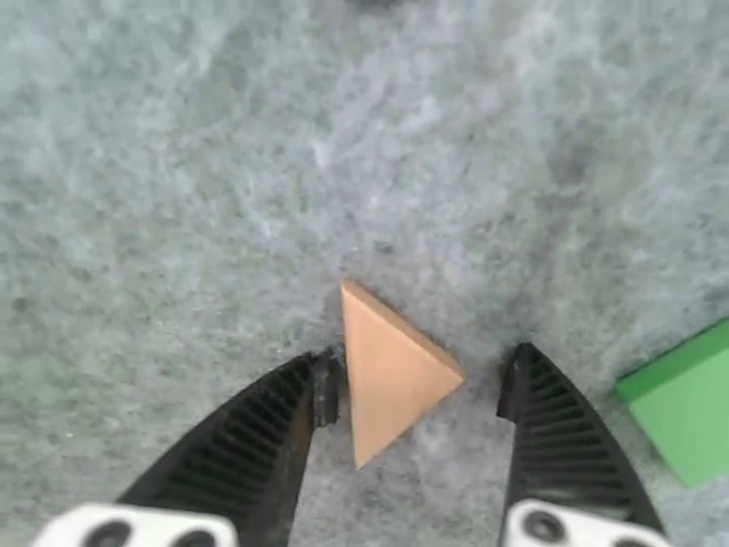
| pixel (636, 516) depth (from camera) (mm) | 75 |
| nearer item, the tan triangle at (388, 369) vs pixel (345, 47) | pixel (345, 47) |
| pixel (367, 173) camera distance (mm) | 99 |
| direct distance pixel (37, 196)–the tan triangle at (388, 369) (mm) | 79 |
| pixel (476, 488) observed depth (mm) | 137 |
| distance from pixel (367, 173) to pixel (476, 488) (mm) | 90 |
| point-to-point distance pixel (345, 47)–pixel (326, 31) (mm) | 4 |
